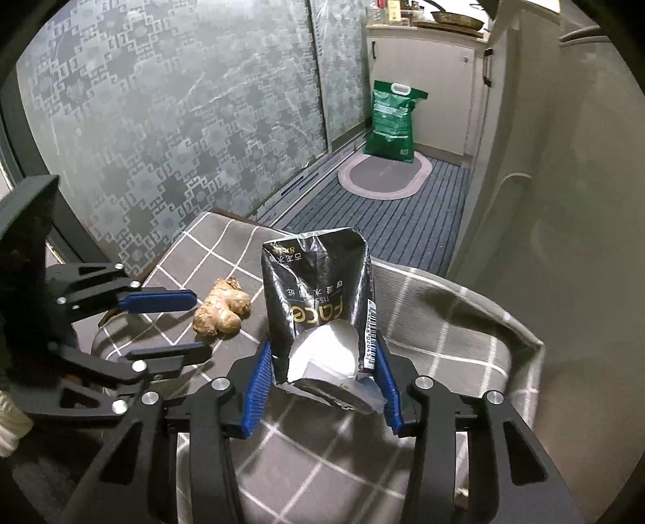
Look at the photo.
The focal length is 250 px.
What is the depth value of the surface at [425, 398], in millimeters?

68 mm.

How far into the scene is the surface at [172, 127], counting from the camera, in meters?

0.415 m.

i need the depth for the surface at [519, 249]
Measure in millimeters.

329 mm.

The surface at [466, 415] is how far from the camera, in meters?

0.062 m.

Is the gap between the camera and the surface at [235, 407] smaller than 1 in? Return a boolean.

False

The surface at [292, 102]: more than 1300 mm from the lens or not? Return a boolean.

False

